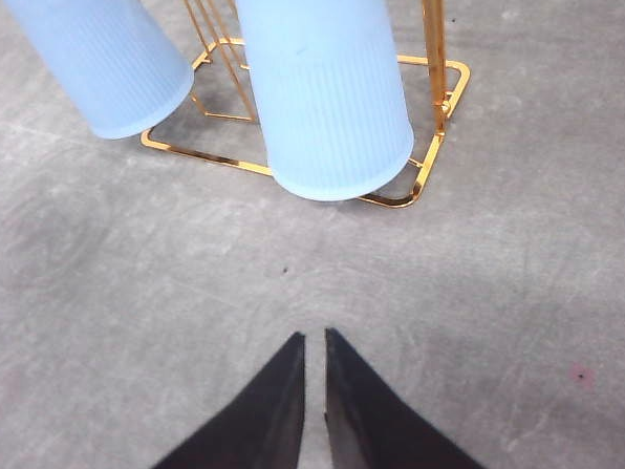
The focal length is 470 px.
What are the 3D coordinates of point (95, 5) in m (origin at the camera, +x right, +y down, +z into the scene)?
(-0.120, -0.127, 0.265)

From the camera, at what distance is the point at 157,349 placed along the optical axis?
10.83 inches

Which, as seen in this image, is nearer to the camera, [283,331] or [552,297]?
[552,297]

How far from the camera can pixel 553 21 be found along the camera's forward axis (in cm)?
34.0

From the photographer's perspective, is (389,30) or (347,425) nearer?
(347,425)

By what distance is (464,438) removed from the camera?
212 millimetres

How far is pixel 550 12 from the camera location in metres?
0.346

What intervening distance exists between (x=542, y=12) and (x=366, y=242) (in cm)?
22.6

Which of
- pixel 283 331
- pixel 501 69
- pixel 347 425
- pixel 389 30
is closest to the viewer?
pixel 347 425

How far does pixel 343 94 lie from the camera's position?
0.207 meters

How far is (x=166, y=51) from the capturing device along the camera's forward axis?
1.009ft

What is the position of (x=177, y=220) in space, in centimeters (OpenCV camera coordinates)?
(-9.2, -0.9, 32.6)

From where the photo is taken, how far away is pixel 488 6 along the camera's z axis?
36.6cm

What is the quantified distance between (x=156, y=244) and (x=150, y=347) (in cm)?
7.3

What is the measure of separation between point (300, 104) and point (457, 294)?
0.126 meters

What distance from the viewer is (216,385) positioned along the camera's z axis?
0.254 m

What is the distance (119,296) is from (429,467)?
0.897ft

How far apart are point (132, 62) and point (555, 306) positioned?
274 mm

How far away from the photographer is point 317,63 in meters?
0.196

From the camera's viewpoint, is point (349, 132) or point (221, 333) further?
point (221, 333)

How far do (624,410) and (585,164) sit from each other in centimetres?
13.6

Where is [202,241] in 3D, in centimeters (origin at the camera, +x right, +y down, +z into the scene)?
(-7.2, 0.5, 31.0)

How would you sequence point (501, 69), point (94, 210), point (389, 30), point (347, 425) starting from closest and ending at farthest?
point (347, 425), point (389, 30), point (501, 69), point (94, 210)
